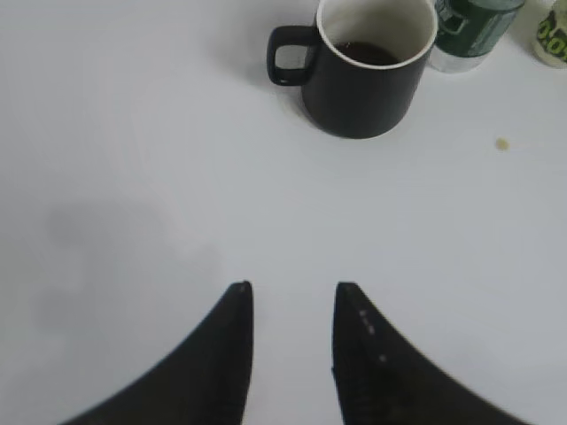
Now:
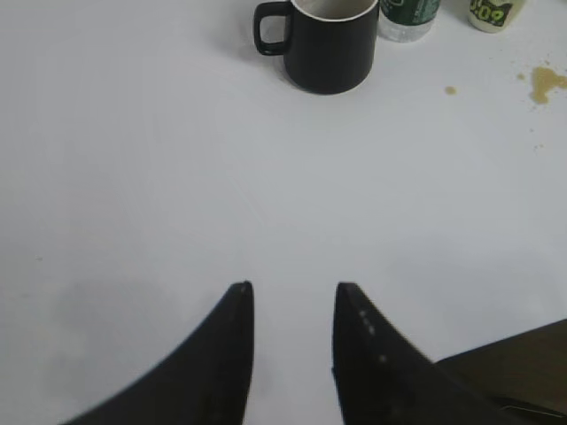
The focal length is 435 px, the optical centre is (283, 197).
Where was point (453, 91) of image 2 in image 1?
[504, 146]
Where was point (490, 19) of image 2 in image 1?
[561, 55]
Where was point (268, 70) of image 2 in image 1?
[281, 97]
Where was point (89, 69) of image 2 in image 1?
[61, 77]
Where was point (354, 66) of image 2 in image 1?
[388, 112]
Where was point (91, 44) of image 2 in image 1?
[66, 42]
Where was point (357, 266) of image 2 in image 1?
hidden
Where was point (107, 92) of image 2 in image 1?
[82, 111]
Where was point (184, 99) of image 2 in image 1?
[176, 129]
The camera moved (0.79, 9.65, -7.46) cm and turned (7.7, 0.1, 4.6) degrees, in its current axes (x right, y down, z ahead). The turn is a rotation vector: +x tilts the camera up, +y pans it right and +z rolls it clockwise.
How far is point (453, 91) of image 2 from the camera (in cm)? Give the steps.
Match in image 1: (504, 146)
Lens distortion: small
With the camera's turn undone = (504, 146) rotated by (-7.7, -0.1, -4.6) degrees = (499, 187)
Parallax in y = 187 − 91 = 96 px
Pixels from centre = 187 − 197 = -10 px
Depth = (focal length × move down − pixels from centre × move ahead) ÷ parallax = (435 × 9.65 − (-10) × (-7.46)) ÷ 96 = (4197.75 − 74.6) ÷ 96 = 4123.15 ÷ 96 = 42.9 cm
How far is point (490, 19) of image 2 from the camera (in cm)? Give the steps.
Match in image 1: (561, 55)
Lens distortion: small
With the camera's turn undone = (561, 55) rotated by (-7.7, -0.1, -4.6) degrees = (540, 97)
Parallax in y = 97 − 19 = 78 px
Pixels from centre = 97 − 197 = -100 px
Depth = (focal length × move down − pixels from centre × move ahead) ÷ parallax = (435 × 9.65 − (-100) × (-7.46)) ÷ 78 = (4197.75 − 746) ÷ 78 = 3451.75 ÷ 78 = 44.3 cm
